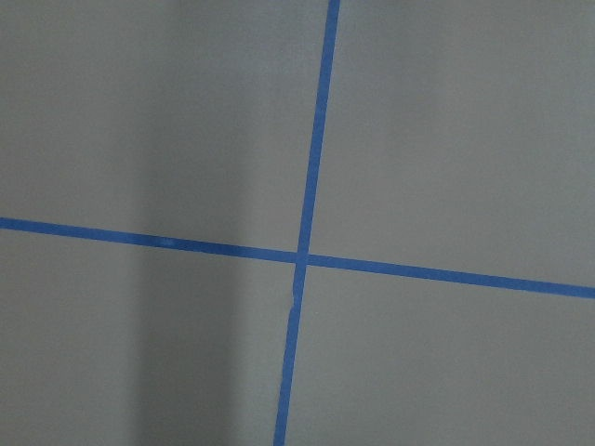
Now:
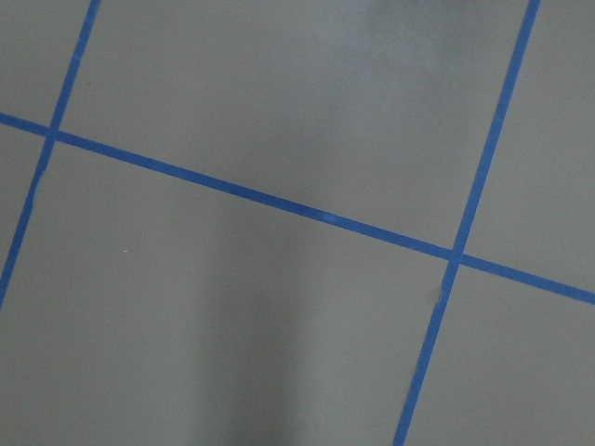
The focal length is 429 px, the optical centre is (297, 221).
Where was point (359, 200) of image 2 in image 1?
[195, 219]
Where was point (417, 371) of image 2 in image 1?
[285, 377]
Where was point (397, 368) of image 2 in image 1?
[264, 378]
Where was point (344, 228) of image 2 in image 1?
[185, 250]
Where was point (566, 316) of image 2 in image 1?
[418, 296]
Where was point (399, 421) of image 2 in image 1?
[275, 429]
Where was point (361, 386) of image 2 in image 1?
[232, 404]
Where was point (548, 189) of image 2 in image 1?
[381, 174]
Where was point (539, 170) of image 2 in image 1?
[369, 157]
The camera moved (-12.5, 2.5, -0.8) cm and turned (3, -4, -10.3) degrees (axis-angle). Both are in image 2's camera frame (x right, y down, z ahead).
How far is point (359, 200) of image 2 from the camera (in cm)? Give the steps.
Match in image 1: (195, 219)
Lens distortion: small
Corrected for the turn = (195, 219) rotated by (-3, 4, 10.3) degrees = (226, 226)
Parallax in x = 226 - 359 = -133 px
Pixels from centre = 226 - 297 = -71 px
Depth = (focal length * move right - pixels from centre * move ahead) / parallax = (429 * (-12.5) - (-71) * (-0.8)) / (-133) = (-5362.5 - 56.8) / (-133) = -5419.3 / (-133) = 40.7 cm
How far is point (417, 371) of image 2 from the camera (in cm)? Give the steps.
Match in image 1: (285, 377)
Lens distortion: small
Corrected for the turn = (285, 377) rotated by (-3, 4, 10.3) degrees = (285, 400)
Parallax in x = 285 - 417 = -132 px
Pixels from centre = 285 - 297 = -12 px
Depth = (focal length * move right - pixels from centre * move ahead) / parallax = (429 * (-12.5) - (-12) * (-0.8)) / (-132) = (-5362.5 - 9.6) / (-132) = -5372.1 / (-132) = 40.7 cm
